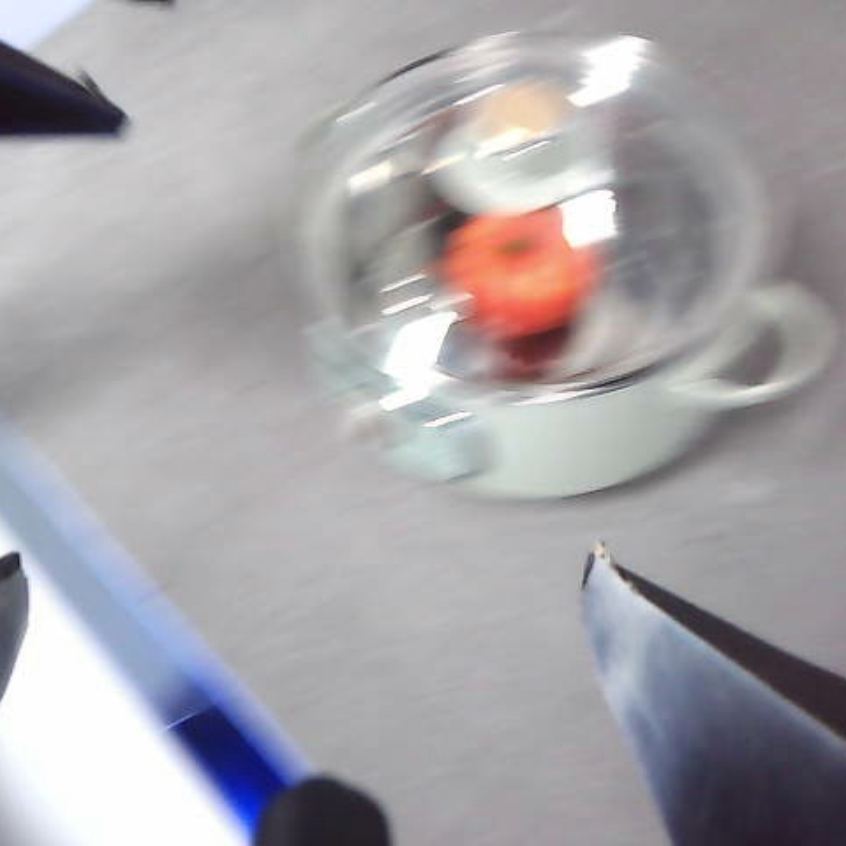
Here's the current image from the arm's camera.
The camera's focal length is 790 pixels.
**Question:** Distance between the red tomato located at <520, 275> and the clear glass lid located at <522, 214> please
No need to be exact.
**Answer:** Close to 0.04 m.

